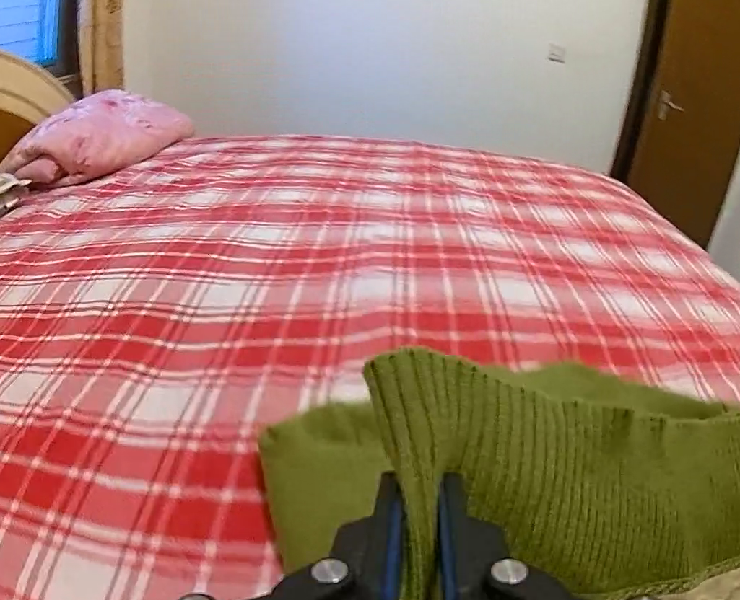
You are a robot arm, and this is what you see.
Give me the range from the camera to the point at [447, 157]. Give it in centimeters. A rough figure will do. 119cm
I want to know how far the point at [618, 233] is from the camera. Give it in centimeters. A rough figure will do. 77cm
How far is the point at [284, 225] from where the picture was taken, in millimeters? 679mm
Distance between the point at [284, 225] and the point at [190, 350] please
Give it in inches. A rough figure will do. 12in
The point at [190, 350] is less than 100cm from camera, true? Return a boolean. True
